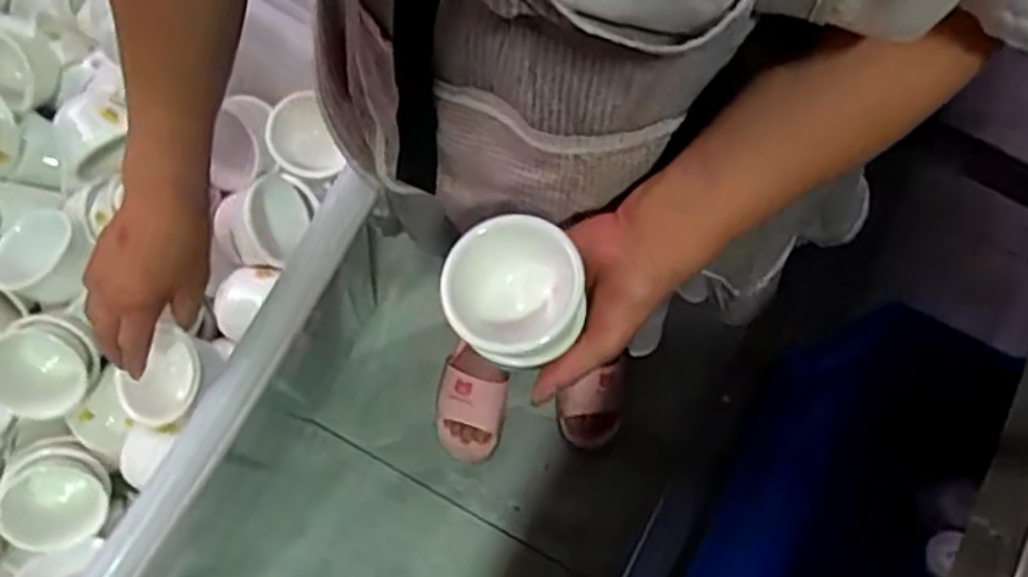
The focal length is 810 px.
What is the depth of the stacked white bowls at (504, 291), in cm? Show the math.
Endpoints: (513, 214), (513, 369)
True span ≈ 9.0 cm
Span in pixels = 369 - 214 = 155 px
Distance = focal length × true span / span in pixels = 810 × 9.0 / 155 = 47.0 cm
